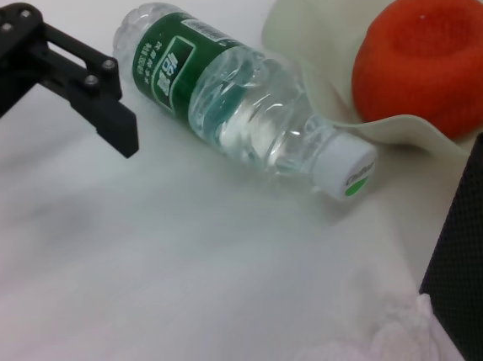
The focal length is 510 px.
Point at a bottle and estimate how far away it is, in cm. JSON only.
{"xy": [242, 100], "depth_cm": 27.0}
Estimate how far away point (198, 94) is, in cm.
28.3
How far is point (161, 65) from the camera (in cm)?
29.8
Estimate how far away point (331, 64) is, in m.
0.339
